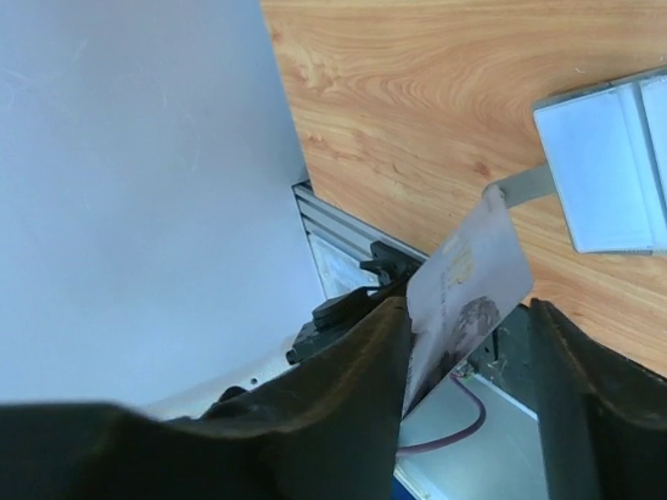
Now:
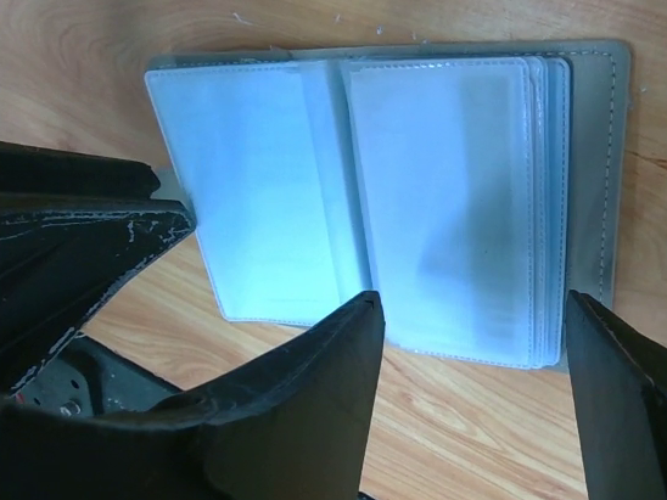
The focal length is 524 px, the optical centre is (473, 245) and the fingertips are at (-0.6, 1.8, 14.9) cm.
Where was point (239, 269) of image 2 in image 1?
[586, 220]
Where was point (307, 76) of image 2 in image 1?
[621, 94]
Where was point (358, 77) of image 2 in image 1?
[647, 89]
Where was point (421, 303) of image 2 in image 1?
out of view
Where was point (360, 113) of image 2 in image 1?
[651, 111]
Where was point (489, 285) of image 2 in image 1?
out of view
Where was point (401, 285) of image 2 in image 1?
out of view
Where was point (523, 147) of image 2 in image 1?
out of view
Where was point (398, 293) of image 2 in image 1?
out of view
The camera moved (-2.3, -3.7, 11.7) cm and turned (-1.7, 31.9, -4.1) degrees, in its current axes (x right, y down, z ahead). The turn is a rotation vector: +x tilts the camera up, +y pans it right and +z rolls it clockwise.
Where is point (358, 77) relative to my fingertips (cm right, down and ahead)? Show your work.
Match in image 1: (647, 89)
Lens distortion: small
Without the rotation = (647, 89) rotated by (1.7, -31.9, 4.1) degrees = (359, 79)
Parallax in y = 79 - 77 = 2 px, too small to triangulate
Depth by eye: about 14.6 cm
Right of the camera = (x - centre x) * depth / focal length = (358 - 473) * 14.6 / 524 = -3.2 cm
Down from the camera = (y - centre y) * depth / focal length = (77 - 245) * 14.6 / 524 = -4.7 cm
Offset = (right, down, depth) - fingertips = (-3.2, -4.7, 14.6) - (-0.6, 1.8, 14.9) = (-2.6, -6.5, -0.3) cm
If I closed now, would that point be between the fingertips? no
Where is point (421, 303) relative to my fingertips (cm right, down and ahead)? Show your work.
Match in image 1: out of view, so can't triangulate
Depth by eye: about 17.1 cm
Right of the camera = (x - centre x) * depth / focal length = (421 - 473) * 17.1 / 524 = -1.7 cm
Down from the camera = (y - centre y) * depth / focal length = (303 - 245) * 17.1 / 524 = 1.9 cm
Offset = (right, down, depth) - fingertips = (-1.7, 1.9, 17.1) - (-0.6, 1.8, 14.9) = (-1.1, 0.1, 2.2) cm
If I closed now, would that point be between the fingertips? maybe
